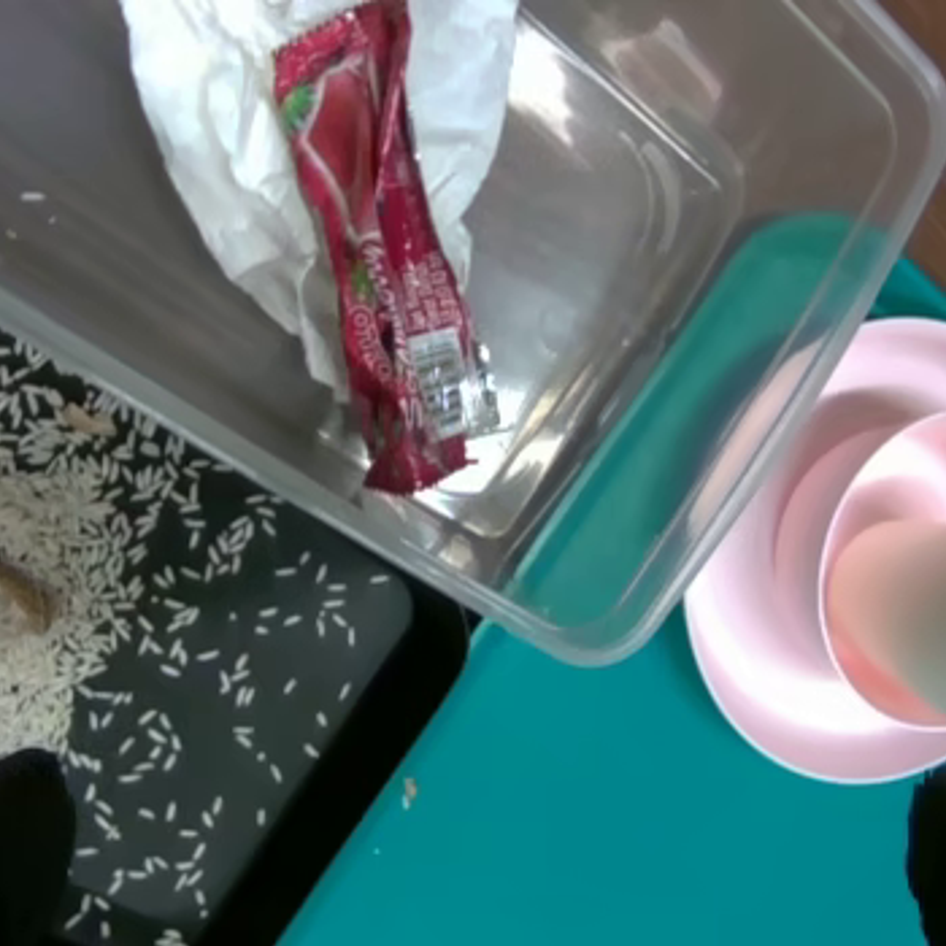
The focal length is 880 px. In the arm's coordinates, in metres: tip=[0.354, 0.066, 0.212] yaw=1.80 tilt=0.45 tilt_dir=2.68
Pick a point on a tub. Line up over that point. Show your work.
Tub: pixel (712, 322)
Spot straight below the gripper: (311, 515)
Offset right in the image ≈ 0.139 m
Offset up in the image ≈ 0.067 m
Image right, in the arm's axes = (cos(yaw), sin(yaw)) = (cos(1.80), sin(1.80)) = (-0.227, 0.974)
Image up, in the arm's axes = (-sin(yaw), cos(yaw)) = (-0.974, -0.227)
Move = offset right × image right + offset up × image up = 0.139 × (-0.227, 0.974) + 0.067 × (-0.974, -0.227) = (-0.097, 0.120) m
New position = tip + move = (0.354, 0.066) + (-0.097, 0.120) = (0.257, 0.186) m
Length of the move = √((-0.097)² + 0.120²) = 0.154 m
Already lined up (within 0.02 m)? 0.154 ≥ 0.02, so no
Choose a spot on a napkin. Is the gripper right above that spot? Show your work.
Napkin: pixel (212, 109)
Spot straight below the gripper: (311, 515)
Offset right in the image ≈ -0.028 m
Offset up in the image ≈ 0.121 m
Image right, in the arm's axes = (cos(yaw), sin(yaw)) = (cos(1.80), sin(1.80)) = (-0.227, 0.974)
Image up, in the arm's axes = (-sin(yaw), cos(yaw)) = (-0.974, -0.227)
Move = offset right × image right + offset up × image up = -0.028 × (-0.227, 0.974) + 0.121 × (-0.974, -0.227) = (-0.111, -0.055) m
New position = tip + move = (0.354, 0.066) + (-0.111, -0.055) = (0.243, 0.011) m
Length of the move = √((-0.111)² + (-0.055)²) = 0.124 m
Lined up (within 0.02 m)? 0.124 ≥ 0.02, so no
